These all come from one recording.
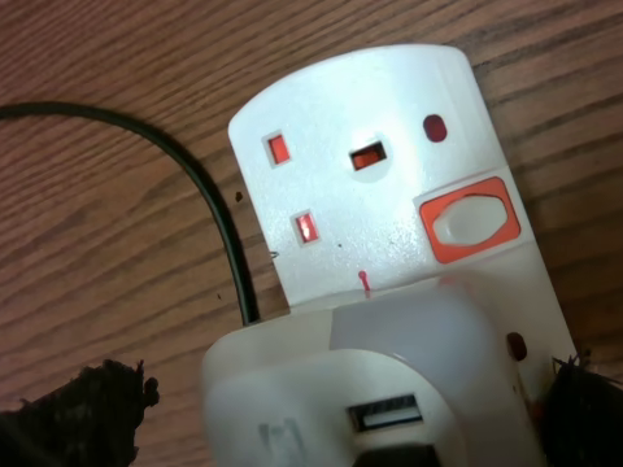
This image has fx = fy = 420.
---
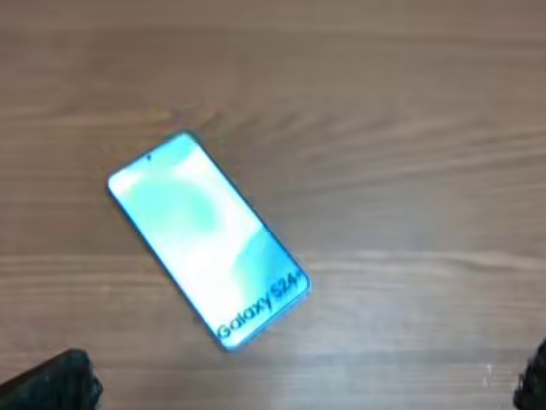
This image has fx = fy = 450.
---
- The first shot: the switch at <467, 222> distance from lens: 9.7 cm
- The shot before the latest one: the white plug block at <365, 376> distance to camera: 7.3 cm
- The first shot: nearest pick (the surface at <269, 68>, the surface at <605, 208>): The surface at <605, 208>
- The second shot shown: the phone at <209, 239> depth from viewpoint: 32.3 cm
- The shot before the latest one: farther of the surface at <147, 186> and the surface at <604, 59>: The surface at <147, 186>
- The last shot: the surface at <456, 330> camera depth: 31.3 cm
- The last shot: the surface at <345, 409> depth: 29.5 cm
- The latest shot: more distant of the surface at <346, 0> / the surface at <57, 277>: The surface at <346, 0>
